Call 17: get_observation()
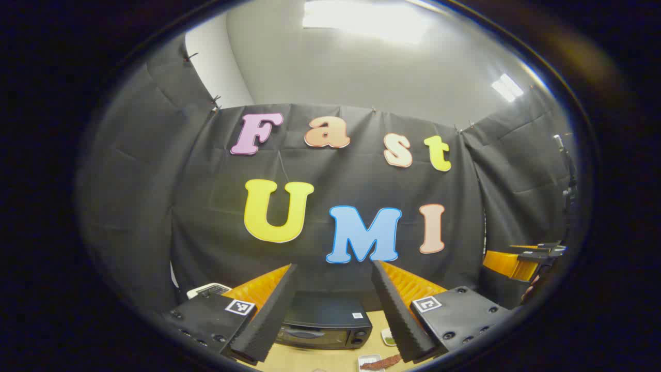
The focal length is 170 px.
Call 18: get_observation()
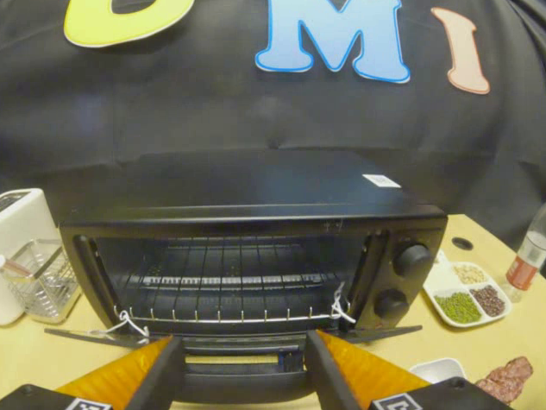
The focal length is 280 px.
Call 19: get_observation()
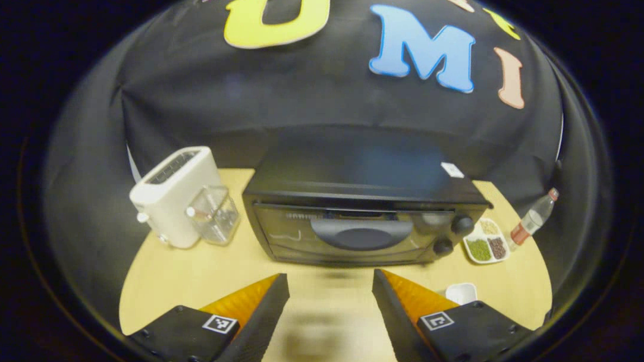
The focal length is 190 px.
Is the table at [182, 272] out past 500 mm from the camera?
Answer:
No.
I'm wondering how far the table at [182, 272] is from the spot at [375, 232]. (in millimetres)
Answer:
385 mm.
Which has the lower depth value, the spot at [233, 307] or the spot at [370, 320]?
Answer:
The spot at [233, 307].
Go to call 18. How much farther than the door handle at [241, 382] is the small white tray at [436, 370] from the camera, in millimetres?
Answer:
102 mm.
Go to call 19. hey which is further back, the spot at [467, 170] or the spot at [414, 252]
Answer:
The spot at [467, 170].
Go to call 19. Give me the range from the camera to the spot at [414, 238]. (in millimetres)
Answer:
222 mm.
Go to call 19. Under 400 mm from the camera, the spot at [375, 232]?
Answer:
Yes.
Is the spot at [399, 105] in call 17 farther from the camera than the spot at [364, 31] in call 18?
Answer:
Yes.
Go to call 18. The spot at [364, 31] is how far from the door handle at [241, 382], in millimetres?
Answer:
664 mm.
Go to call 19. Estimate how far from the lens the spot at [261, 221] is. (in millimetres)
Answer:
224 mm.
